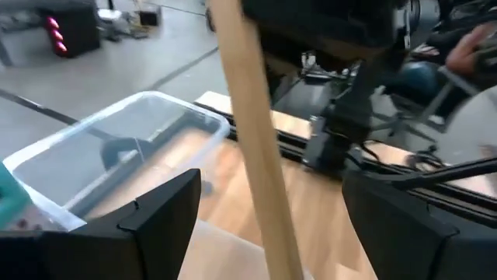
TCP to the wooden handle @ (x=256, y=140), side/vertical/depth components, in mm? Answer in a sentence. The displacement from the fingertips to the wooden handle @ (x=256, y=140) in the end-effector frame is 7mm left, 18mm up and 8mm forward.
